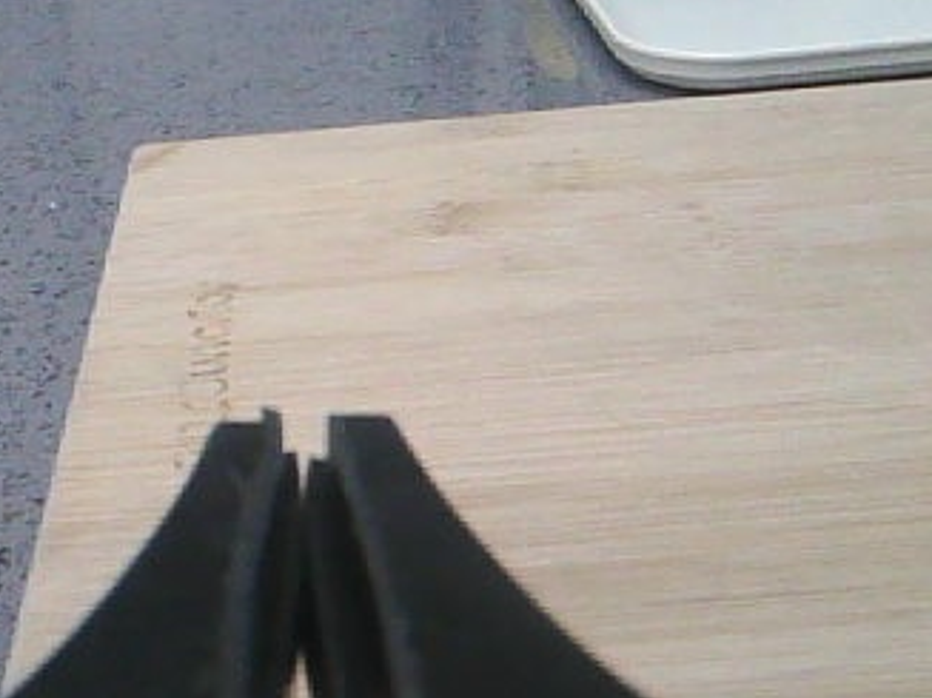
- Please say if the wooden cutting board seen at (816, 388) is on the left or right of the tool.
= right
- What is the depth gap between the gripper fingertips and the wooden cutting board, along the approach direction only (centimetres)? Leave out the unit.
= 12.2
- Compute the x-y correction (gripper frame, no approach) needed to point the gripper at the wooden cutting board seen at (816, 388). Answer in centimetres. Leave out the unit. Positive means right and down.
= [9.3, 4.8]
